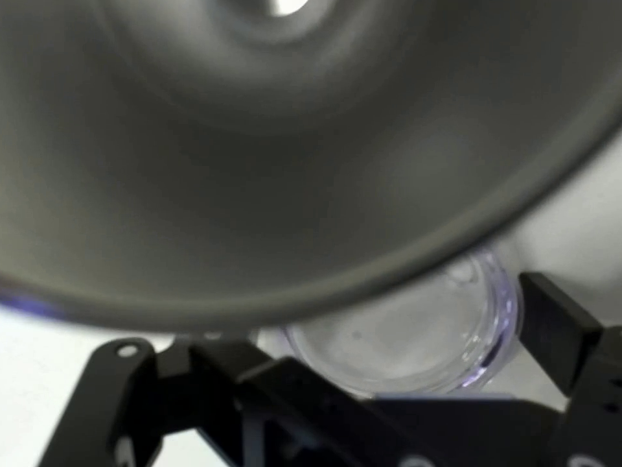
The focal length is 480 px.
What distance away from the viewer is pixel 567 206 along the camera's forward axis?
0.496ft

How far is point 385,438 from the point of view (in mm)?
74

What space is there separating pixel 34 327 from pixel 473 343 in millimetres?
157

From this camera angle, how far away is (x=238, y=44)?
11.9 cm

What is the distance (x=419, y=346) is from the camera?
16.9 cm

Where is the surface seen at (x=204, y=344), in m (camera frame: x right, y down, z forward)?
(-0.025, 0.026, 0.112)

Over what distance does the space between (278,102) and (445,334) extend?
0.101 m

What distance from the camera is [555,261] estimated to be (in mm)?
158

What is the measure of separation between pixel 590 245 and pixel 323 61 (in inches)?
4.17

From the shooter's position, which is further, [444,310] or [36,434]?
[36,434]

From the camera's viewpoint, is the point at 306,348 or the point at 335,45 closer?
the point at 335,45

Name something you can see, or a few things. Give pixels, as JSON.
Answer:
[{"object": "clear lid", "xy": [418, 336]}]

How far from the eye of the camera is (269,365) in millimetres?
96

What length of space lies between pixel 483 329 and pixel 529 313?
0.059 ft

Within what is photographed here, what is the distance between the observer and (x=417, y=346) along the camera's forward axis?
0.554ft

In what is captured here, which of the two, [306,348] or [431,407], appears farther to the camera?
[306,348]

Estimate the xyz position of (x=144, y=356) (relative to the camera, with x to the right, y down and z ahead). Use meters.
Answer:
(-0.037, 0.027, 0.104)

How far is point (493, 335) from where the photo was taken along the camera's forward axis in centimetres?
16.5
